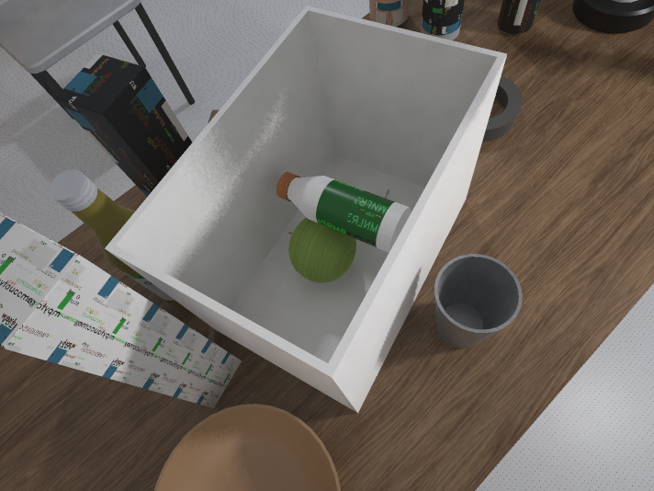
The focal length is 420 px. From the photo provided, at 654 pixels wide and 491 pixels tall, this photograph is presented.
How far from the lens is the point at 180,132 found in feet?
1.769

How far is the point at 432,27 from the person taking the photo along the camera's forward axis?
2.181ft

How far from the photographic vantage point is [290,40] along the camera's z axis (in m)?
0.409

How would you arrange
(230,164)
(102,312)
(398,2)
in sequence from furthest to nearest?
(398,2), (230,164), (102,312)

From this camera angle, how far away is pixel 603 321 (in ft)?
1.482

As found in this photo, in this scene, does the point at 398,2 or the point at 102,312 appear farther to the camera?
the point at 398,2

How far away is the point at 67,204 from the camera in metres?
0.337

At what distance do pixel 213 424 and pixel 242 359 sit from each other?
0.083 m

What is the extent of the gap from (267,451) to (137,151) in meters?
0.367

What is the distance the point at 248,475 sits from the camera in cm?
42.6

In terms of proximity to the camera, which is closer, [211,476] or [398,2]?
[211,476]

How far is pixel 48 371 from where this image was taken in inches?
20.27

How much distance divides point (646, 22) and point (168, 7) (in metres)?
2.155

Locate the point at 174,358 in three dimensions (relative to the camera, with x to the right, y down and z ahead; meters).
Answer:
(-0.132, 0.097, 0.358)

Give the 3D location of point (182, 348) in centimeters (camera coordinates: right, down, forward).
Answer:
(-12.7, 9.1, 36.4)

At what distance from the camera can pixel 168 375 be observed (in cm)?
36.0

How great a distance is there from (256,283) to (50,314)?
0.302 meters

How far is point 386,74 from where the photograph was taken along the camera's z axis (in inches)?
16.97

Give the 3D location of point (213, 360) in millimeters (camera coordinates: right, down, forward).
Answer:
(-116, 118, 424)

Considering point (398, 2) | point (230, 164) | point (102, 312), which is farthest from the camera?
point (398, 2)

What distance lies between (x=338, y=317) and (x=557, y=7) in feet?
2.051

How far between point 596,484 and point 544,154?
2.928 ft
